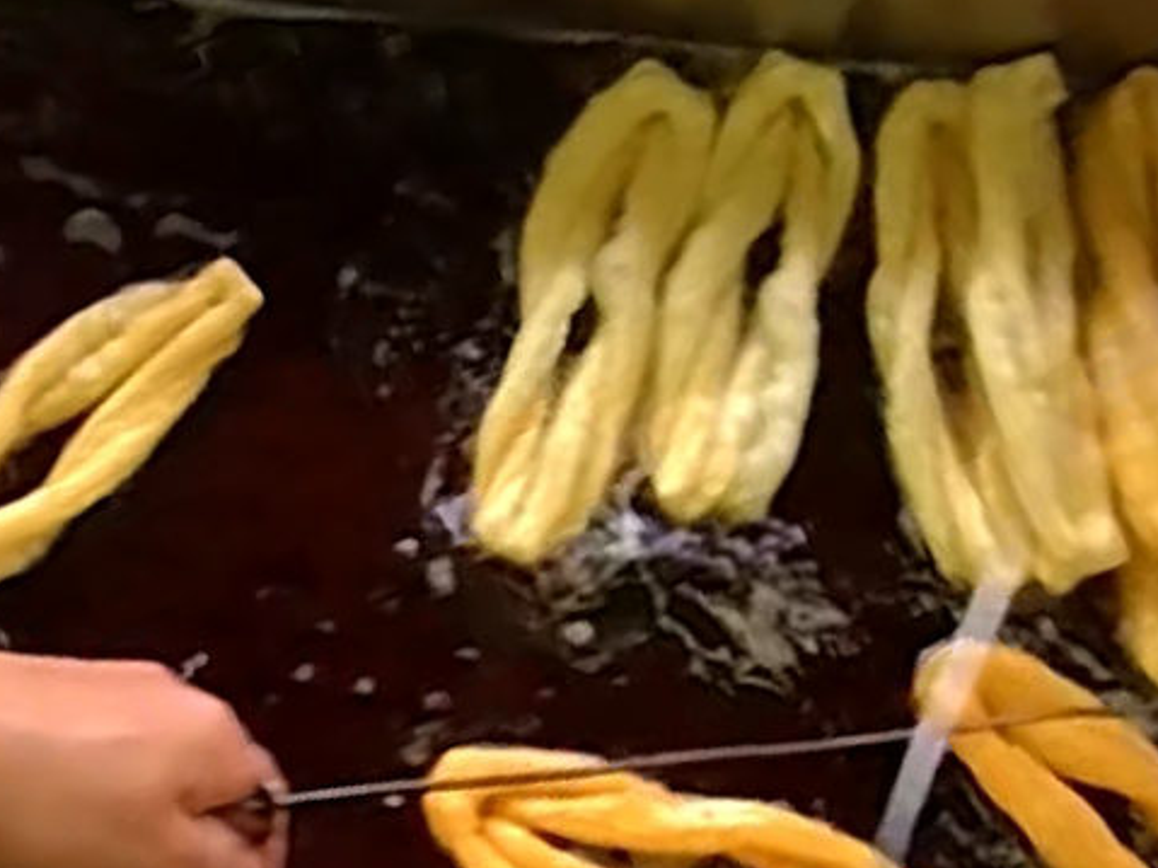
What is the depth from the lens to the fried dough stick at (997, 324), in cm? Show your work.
Edges: (983, 67), (1052, 594)
True size parallel to the image plane ~ 25.1 cm
Size in pixels = sqrt((1052 - 983)**2 + (594 - 67)**2) = 531 px
Focal length ~ 1700 px
Distance = focal length * true size / size in pixels = 1700 * 25.1 / 531 = 80.4 cm
